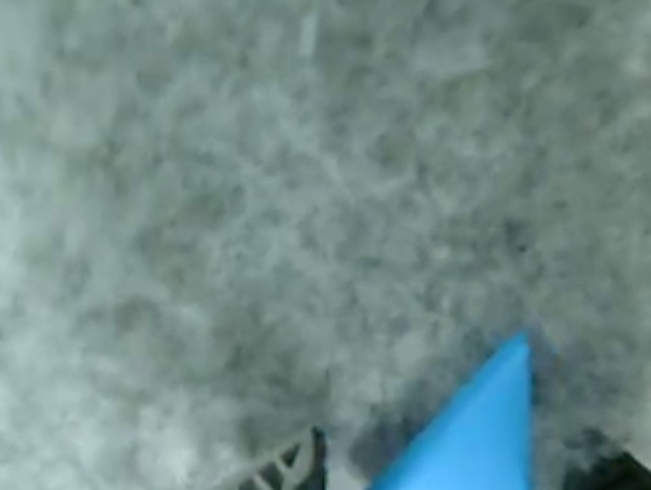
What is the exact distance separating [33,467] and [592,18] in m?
0.088

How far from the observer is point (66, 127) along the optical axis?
0.103 m

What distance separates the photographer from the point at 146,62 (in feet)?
0.329

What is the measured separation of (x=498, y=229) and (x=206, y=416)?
0.044 metres

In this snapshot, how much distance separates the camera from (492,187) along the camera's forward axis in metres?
0.102

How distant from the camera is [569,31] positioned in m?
0.096

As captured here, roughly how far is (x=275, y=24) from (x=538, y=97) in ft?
0.099

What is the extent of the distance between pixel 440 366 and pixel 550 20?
43mm

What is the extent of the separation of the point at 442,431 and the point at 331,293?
2.2 centimetres

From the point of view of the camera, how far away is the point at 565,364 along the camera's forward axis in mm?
108

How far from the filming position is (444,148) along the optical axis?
0.101 meters

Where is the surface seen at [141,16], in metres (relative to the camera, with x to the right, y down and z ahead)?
(-0.020, -0.025, 0.099)

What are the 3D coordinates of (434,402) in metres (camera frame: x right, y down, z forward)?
(0.014, 0.020, 0.111)

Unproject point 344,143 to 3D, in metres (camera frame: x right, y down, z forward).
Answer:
(0.002, -0.012, 0.101)

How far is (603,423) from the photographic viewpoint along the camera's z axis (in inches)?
4.35

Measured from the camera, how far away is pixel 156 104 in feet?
0.333

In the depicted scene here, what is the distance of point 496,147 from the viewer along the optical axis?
0.330 feet
